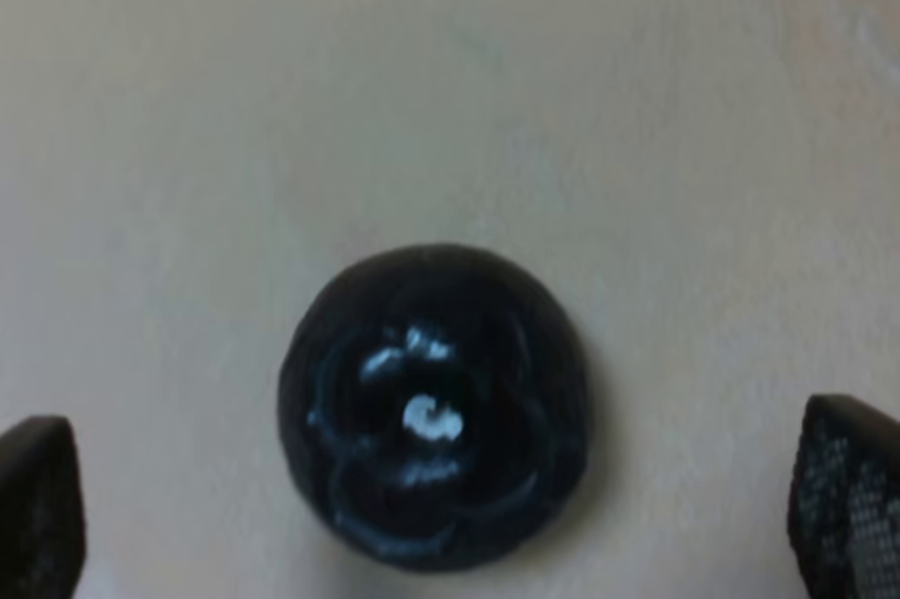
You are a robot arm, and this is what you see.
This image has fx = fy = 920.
Would moving the gripper 3 inches in its pointing direction leave it still before the ball at (436, 406)? Answer in JSON.
=> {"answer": false}
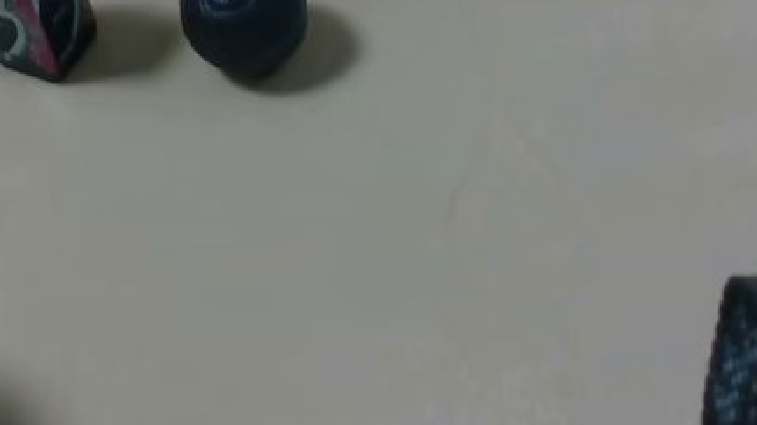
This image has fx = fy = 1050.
Would moving the gripper 6.2 inches in its pointing direction leave it still before the ball at (246, 11)? Answer in JSON.
=> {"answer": true}
